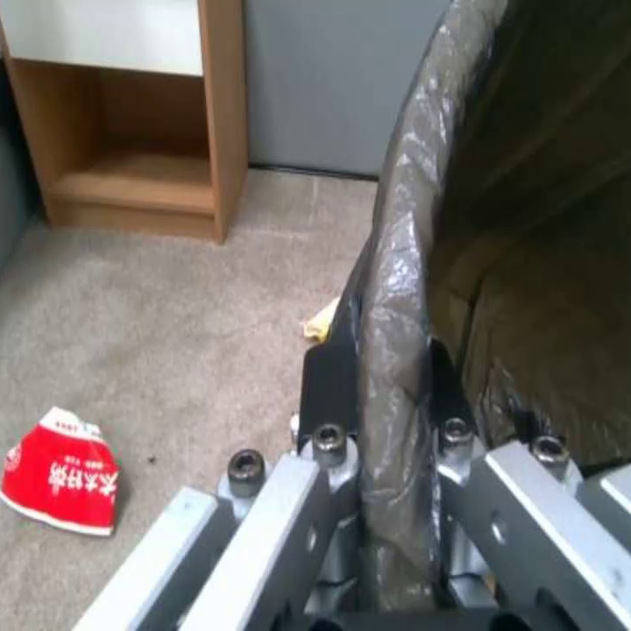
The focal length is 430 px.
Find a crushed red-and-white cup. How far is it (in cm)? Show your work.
Position in the image: (61, 471)
Edge pixels: (7, 455), (116, 482)
Size in the image = √((116 - 7)² + (482 - 455)²) = 112 px
Physical size ≈ 15.3 cm
Depth = focal length · physical size / size in the image = 430 · 15.3 / 112 = 58.7 cm
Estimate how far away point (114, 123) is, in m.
1.176
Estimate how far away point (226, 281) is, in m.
0.893
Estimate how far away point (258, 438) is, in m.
0.652
